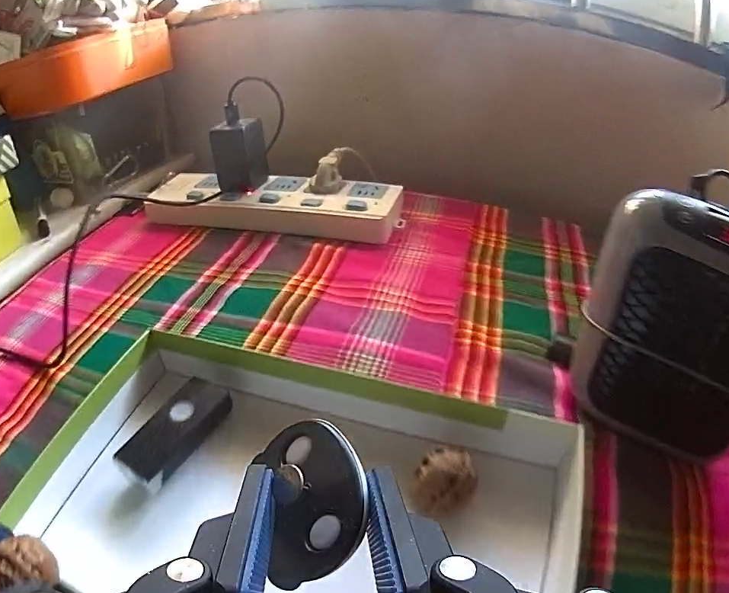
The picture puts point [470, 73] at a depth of 17.9 in.
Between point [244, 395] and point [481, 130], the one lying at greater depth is point [481, 130].
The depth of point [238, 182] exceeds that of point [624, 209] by 9.0 in.
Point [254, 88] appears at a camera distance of 21.7 in.
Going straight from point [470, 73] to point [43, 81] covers 18.6 in.
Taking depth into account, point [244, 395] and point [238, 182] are 9.6 in apart.
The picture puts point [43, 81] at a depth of 16.0 in.
